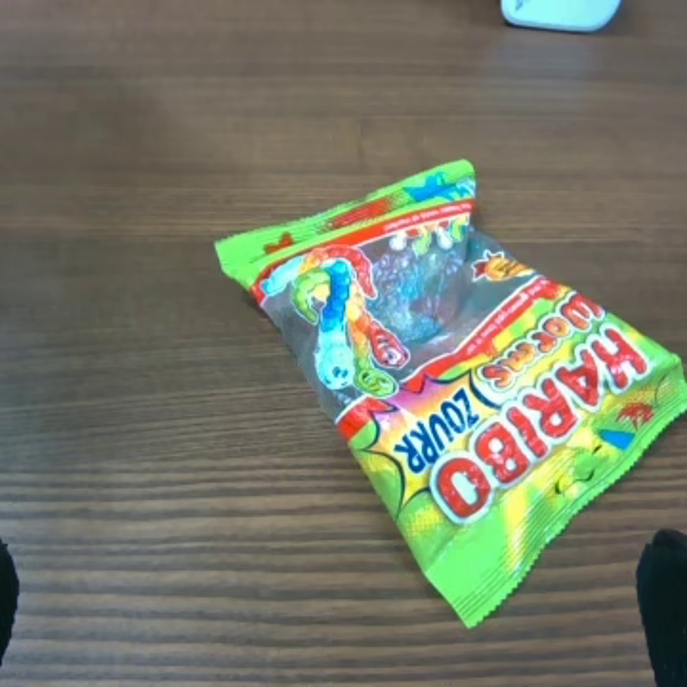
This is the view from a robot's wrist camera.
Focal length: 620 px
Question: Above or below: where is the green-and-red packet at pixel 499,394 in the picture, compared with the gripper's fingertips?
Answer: above

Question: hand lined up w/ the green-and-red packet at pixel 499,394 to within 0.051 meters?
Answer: no

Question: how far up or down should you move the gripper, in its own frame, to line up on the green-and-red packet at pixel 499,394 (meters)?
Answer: down 0.051 meters

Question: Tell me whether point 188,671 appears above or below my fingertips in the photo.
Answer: below

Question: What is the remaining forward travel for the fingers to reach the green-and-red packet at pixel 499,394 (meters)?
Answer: approximately 0.138 meters

